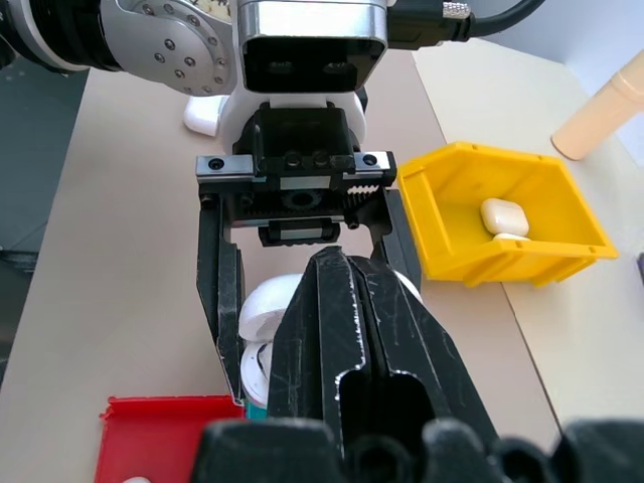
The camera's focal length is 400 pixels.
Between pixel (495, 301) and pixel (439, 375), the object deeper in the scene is pixel (495, 301).
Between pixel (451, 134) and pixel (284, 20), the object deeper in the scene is pixel (451, 134).
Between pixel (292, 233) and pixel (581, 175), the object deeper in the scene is pixel (581, 175).
